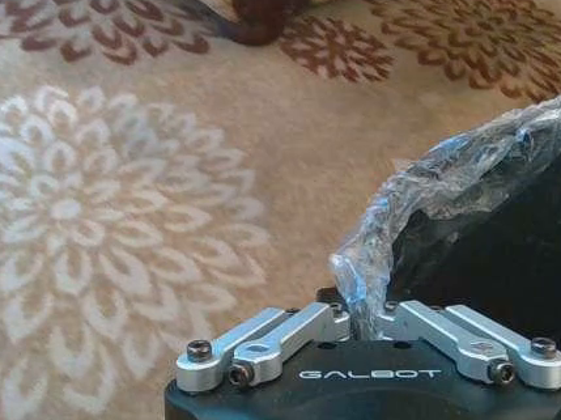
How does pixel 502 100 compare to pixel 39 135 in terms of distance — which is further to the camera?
pixel 502 100

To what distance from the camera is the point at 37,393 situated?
1.520 ft

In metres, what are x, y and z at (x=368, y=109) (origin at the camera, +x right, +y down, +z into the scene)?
(0.143, -0.164, 0.824)

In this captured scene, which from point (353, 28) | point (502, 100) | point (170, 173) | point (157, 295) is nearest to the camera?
point (157, 295)

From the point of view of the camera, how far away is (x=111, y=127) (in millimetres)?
693

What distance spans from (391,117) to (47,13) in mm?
578

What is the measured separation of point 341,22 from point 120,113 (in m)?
0.507

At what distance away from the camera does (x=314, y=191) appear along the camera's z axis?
67.9 centimetres

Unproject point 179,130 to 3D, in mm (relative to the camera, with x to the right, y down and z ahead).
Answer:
(-136, -109, 712)

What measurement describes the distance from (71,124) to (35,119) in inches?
1.70

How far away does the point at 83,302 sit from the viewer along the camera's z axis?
1.720ft

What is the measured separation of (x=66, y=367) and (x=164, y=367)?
0.084 metres

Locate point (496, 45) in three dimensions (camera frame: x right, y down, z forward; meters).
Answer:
(0.473, -0.361, 1.073)

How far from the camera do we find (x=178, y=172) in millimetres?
661

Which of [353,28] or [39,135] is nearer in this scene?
[39,135]

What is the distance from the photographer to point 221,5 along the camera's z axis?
0.806 metres

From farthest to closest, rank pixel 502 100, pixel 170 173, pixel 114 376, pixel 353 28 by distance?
pixel 353 28, pixel 502 100, pixel 170 173, pixel 114 376

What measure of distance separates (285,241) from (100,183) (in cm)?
22.9

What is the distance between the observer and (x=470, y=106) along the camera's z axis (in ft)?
2.904

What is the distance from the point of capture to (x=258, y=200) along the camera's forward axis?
2.135ft

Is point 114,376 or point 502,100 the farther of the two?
point 502,100

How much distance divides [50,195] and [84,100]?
178 mm

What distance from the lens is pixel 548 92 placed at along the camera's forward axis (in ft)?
3.203
